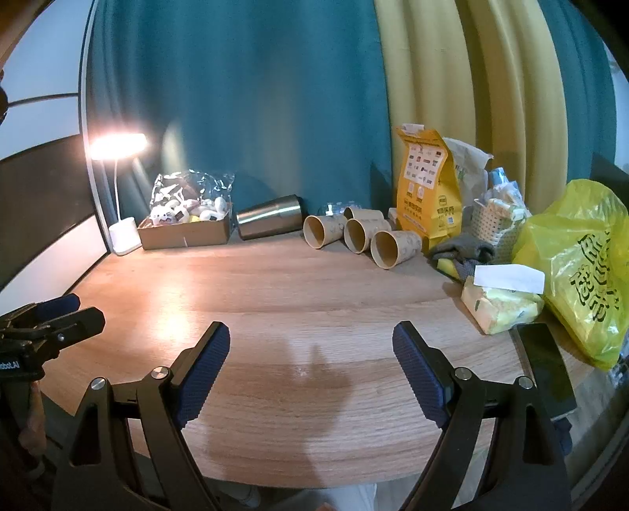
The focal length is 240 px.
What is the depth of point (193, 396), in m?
0.07
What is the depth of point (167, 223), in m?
0.51
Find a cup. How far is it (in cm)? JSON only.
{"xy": [407, 240], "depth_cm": 41.4}
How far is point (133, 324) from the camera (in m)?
0.31
